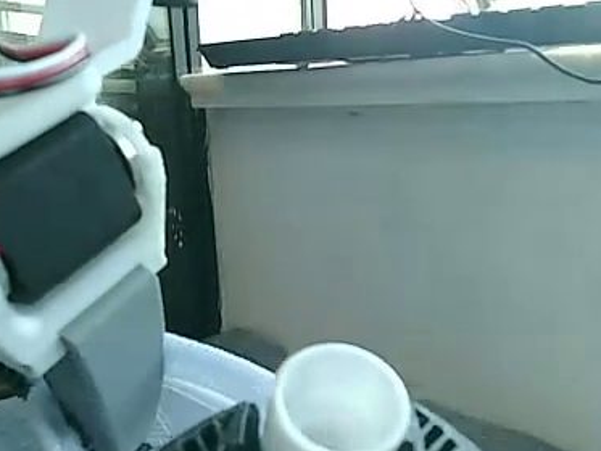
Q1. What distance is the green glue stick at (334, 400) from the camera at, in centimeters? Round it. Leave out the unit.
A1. 12

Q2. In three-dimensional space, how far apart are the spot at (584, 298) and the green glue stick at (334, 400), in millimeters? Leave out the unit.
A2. 391

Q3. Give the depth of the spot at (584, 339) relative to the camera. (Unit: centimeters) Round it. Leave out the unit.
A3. 47

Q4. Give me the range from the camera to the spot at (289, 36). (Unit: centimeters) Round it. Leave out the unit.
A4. 57

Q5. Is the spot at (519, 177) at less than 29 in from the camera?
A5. Yes.

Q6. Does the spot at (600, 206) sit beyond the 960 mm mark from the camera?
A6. No.

